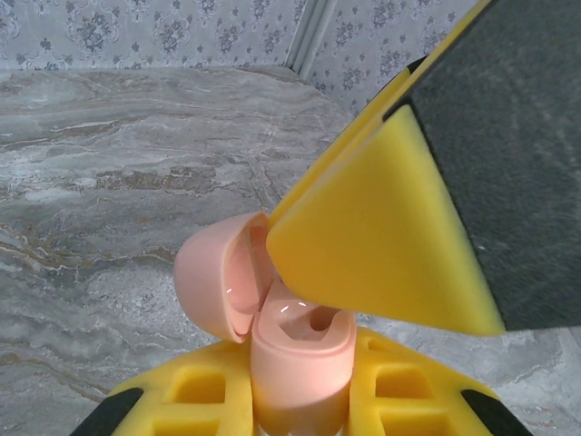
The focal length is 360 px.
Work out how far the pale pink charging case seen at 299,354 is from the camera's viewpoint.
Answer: approximately 6.0 centimetres
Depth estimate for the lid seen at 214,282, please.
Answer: approximately 6.2 centimetres
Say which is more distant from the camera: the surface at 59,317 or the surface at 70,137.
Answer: the surface at 70,137
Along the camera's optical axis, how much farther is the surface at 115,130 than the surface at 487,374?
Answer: approximately 5.5 centimetres
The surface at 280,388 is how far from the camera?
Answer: approximately 6.2 centimetres
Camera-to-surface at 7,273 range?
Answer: approximately 23.9 centimetres
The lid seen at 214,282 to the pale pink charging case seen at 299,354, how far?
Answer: approximately 1.9 centimetres
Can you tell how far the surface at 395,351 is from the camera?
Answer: approximately 7.5 centimetres
